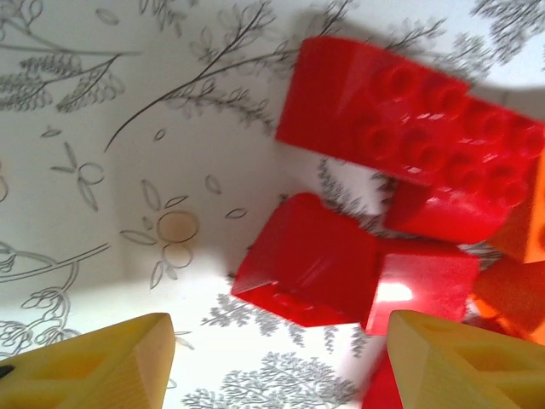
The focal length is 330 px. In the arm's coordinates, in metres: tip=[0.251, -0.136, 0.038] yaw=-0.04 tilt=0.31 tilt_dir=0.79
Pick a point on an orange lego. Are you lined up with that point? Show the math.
Orange lego: at (507, 297)
Going straight down, the gripper lands at: (271, 300)
Error right in the picture ≈ 0.088 m
Error up in the picture ≈ -0.007 m
Picture right, in the arm's axes = (cos(yaw), sin(yaw)) = (cos(-0.04), sin(-0.04)) = (0.999, -0.040)
Picture up, in the arm's axes = (-sin(yaw), cos(yaw)) = (0.040, 0.999)
Move = error right × picture right + error up × picture up = 0.088 × (0.999, -0.040) + (-0.007) × (0.040, 0.999) = (0.088, -0.011) m
New position = tip + move = (0.251, -0.136) + (0.088, -0.011) = (0.339, -0.147) m
Distance to move = √(0.088² + (-0.011)²) = 0.089 m
Lined up (within 0.02 m)? 0.089 ≥ 0.02, so no
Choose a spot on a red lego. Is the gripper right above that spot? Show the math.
Red lego: at (315, 268)
Going straight down, the gripper lands at: (271, 300)
Error right in the picture ≈ 0.010 m
Error up in the picture ≈ 0.016 m
Picture right, in the arm's axes = (cos(yaw), sin(yaw)) = (cos(-0.04), sin(-0.04)) = (0.999, -0.040)
Picture up, in the arm's axes = (-sin(yaw), cos(yaw)) = (0.040, 0.999)
Move = error right × picture right + error up × picture up = 0.010 × (0.999, -0.040) + 0.016 × (0.040, 0.999) = (0.011, 0.016) m
New position = tip + move = (0.251, -0.136) + (0.011, 0.016) = (0.262, -0.120) m
Distance to move = √(0.011² + 0.016²) = 0.019 m
Lined up (within 0.02 m)? 0.019 < 0.02, so yes
